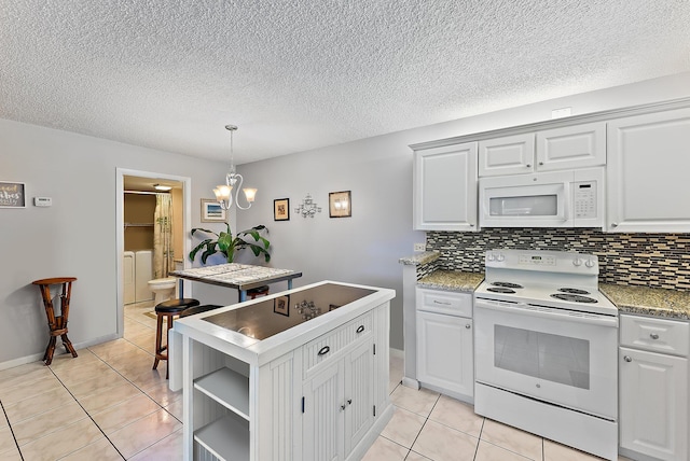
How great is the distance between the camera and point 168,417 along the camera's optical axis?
84.4 inches

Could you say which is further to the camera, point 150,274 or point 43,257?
point 150,274

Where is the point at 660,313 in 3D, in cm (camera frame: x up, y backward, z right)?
(-47, -163, 178)

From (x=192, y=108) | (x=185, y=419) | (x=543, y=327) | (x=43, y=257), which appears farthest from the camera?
(x=43, y=257)

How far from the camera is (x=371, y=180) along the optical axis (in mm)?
3375

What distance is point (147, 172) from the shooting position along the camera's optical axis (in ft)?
12.4

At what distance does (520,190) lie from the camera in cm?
226

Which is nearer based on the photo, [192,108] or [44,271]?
[192,108]

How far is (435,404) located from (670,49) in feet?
9.21

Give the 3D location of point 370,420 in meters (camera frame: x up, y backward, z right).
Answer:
(-1.23, -1.87, 0.16)

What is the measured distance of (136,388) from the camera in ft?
8.22

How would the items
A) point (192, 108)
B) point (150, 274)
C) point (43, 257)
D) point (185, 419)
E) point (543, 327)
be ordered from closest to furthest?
point (185, 419) < point (543, 327) < point (192, 108) < point (43, 257) < point (150, 274)

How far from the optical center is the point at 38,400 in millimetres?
2322

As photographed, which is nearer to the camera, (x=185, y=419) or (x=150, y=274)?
(x=185, y=419)

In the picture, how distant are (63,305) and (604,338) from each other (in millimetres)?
4644

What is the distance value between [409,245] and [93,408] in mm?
3031

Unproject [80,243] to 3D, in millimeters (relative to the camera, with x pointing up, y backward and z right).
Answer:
(-152, -3262, -2984)

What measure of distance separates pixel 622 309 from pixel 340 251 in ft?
8.46

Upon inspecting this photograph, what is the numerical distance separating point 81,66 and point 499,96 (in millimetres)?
3001

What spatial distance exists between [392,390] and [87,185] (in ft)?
12.9

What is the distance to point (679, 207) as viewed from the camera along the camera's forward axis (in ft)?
5.96

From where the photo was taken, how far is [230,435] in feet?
4.76

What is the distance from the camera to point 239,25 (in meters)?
1.50
